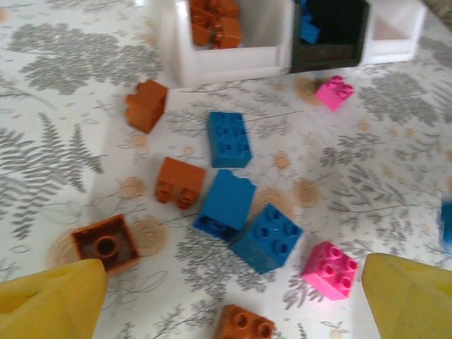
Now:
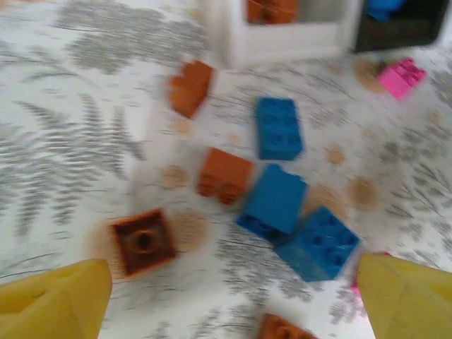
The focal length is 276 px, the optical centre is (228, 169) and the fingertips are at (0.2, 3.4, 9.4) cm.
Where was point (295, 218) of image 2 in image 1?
[246, 215]
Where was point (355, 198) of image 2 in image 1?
[300, 197]
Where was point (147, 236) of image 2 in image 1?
[110, 240]
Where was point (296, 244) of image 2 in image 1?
[247, 239]
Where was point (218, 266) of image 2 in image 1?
[179, 267]
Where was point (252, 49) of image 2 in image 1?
[202, 70]
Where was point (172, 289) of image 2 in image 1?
[136, 291]
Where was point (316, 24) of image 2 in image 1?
[258, 48]
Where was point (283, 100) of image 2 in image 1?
[232, 114]
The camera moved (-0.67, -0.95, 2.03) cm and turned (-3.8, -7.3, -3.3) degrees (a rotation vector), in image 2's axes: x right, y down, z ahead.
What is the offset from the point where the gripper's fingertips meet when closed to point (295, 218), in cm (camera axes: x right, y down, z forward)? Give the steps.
Match in image 1: (246, 215)
Lens distortion: small
With the camera's turn undone = (246, 215) rotated by (3.8, 7.3, 3.3) degrees = (279, 199)
Parallax in y = 199 - 218 = -19 px
Pixels from centre = 199 - 169 = 30 px
Depth = (focal length × move down - pixels from centre × move ahead) / parallax = (276 × (-0.95) - 30 × 2.03) / (-19) = (-262.2 - 60.9) / (-19) = -323.1 / (-19) = 17.0 cm
Right of the camera = (x - centre x) × depth / focal length = (295 - 228) × 17.0 / 276 = 4.1 cm
Down from the camera = (y - centre y) × depth / focal length = (218 - 169) × 17.0 / 276 = 3.0 cm
Offset = (right, down, depth) - fingertips = (4.1, 3.0, 17.0) - (0.2, 3.4, 9.4) = (3.9, -0.4, 7.6) cm
Is that point where the fingertips would close? no
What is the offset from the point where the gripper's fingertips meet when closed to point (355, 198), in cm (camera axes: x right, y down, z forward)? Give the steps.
Match in image 1: (300, 197)
Lens distortion: small
With the camera's turn undone = (300, 197) rotated by (3.8, 7.3, 3.3) degrees = (337, 185)
Parallax in x = 337 - 355 = -18 px
Pixels from centre = 337 - 228 = 109 px
Depth = (focal length × move right - pixels from centre × move ahead) / parallax = (276 × (-0.67) - 109 × 2.03) / (-18) = (-184.92 - 221.27) / (-18) = -406.19 / (-18) = 22.6 cm
Right of the camera = (x - centre x) × depth / focal length = (355 - 228) × 22.6 / 276 = 10.4 cm
Down from the camera = (y - centre y) × depth / focal length = (198 - 169) × 22.6 / 276 = 2.4 cm
Offset = (right, down, depth) - fingertips = (10.4, 2.4, 22.6) - (0.2, 3.4, 9.4) = (10.2, -1.0, 13.2) cm
Is that point where the fingertips would close? no
